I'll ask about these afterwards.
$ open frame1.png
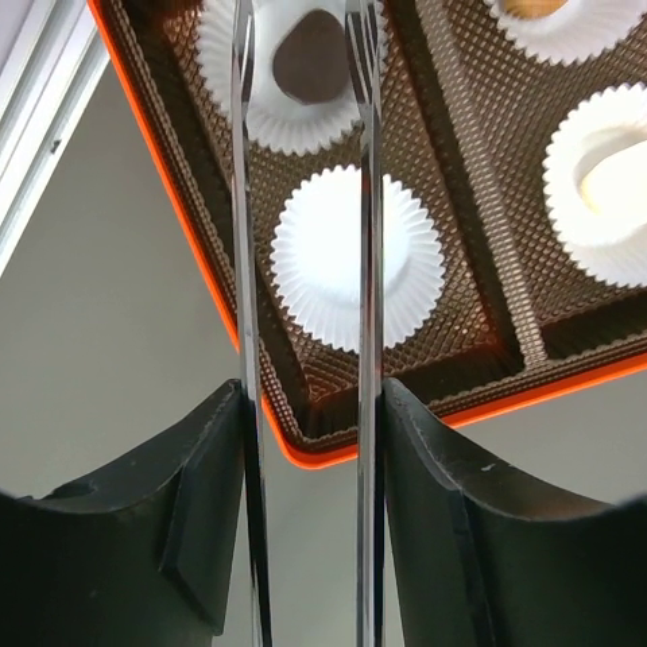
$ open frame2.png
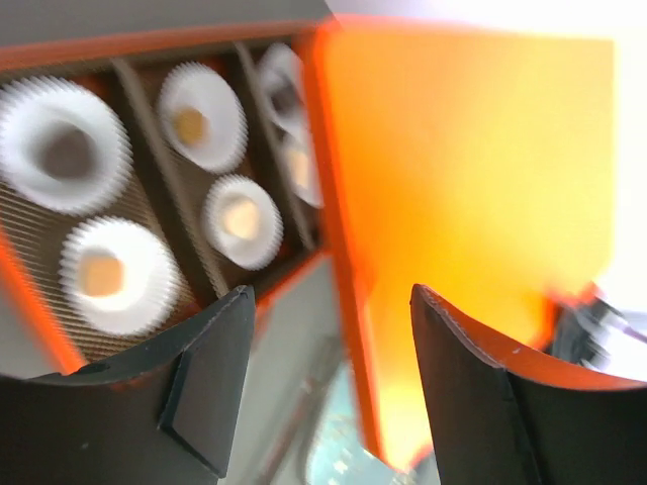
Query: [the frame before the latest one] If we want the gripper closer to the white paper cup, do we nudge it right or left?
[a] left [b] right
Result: b
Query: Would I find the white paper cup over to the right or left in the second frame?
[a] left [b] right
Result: a
